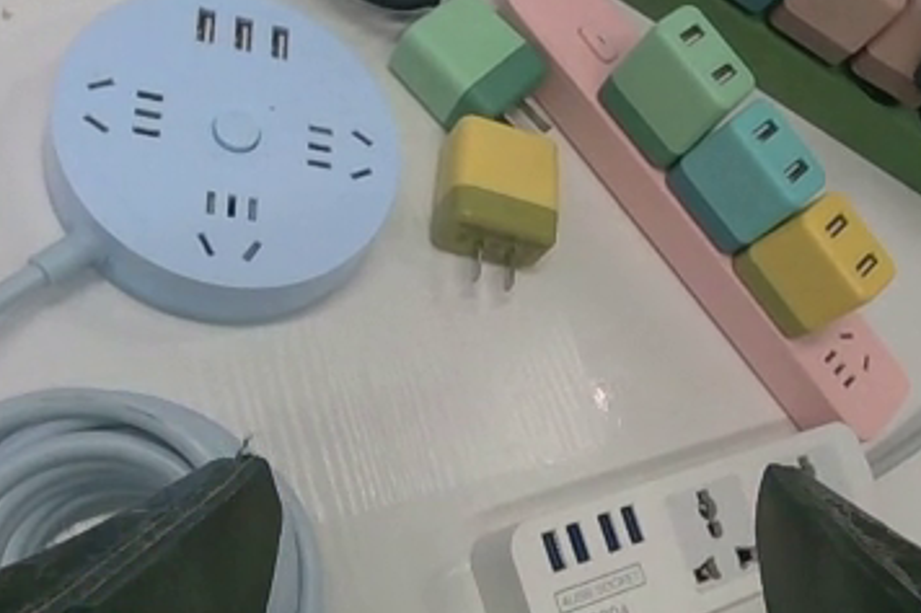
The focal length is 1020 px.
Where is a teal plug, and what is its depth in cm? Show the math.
Position in the image: (464, 60)
Edge pixels: (424, 17), (510, 110)
Apparent size = sqrt((510 - 424)^2 + (110 - 17)^2) = 127 px
Actual size: about 4.6 cm
Depth = focal length * actual size / apparent size = 1020 * 4.6 / 127 = 36.9 cm
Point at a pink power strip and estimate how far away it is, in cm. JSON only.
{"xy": [831, 376], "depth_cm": 40.1}
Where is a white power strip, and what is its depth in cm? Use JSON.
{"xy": [614, 570], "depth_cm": 32.9}
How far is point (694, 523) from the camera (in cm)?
34.8
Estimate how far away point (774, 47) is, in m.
0.45
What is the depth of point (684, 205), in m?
0.39
